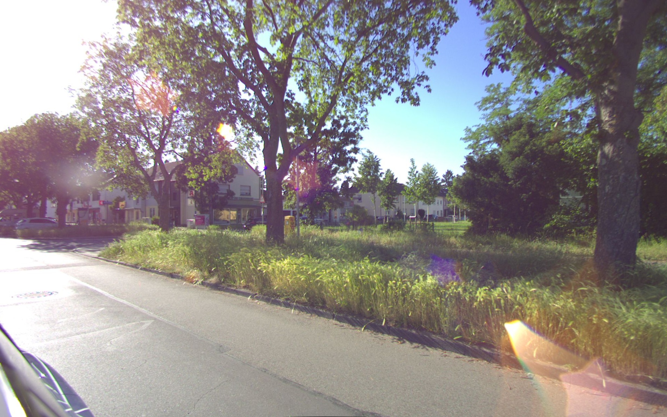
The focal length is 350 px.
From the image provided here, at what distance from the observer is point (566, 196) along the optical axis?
585 inches

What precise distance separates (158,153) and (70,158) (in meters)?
16.7

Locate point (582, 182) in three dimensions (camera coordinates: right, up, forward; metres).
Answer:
(9.20, 0.86, 12.56)

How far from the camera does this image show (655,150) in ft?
35.9

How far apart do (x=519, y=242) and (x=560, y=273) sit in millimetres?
8575

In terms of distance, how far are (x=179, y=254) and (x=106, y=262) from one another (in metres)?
4.47

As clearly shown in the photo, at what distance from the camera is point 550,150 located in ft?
44.2

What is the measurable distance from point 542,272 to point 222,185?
40373 mm

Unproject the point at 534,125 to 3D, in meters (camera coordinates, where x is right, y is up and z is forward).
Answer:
(9.20, 3.56, 15.46)

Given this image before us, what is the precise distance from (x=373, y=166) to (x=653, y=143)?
21331mm

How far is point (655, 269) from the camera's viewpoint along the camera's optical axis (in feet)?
16.6

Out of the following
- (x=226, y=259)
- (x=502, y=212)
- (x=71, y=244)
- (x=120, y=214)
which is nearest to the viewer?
(x=226, y=259)

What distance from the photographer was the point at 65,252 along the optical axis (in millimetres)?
17057

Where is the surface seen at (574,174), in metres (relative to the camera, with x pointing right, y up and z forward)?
(9.33, 1.23, 13.16)

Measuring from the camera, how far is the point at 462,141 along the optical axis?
100.0 ft

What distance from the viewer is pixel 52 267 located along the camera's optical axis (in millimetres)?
11628

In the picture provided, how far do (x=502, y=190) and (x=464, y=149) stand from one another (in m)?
16.7

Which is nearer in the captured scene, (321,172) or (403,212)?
(321,172)

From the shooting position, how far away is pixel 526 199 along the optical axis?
560 inches

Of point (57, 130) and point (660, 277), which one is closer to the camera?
point (660, 277)

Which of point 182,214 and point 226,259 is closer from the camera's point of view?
point 226,259

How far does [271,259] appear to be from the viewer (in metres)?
7.41

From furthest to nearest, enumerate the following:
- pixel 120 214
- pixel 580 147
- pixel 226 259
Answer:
pixel 120 214, pixel 580 147, pixel 226 259
